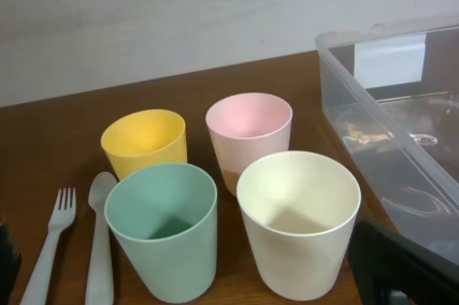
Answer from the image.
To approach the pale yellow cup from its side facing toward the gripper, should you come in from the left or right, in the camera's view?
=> right
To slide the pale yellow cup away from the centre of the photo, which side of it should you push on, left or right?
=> right
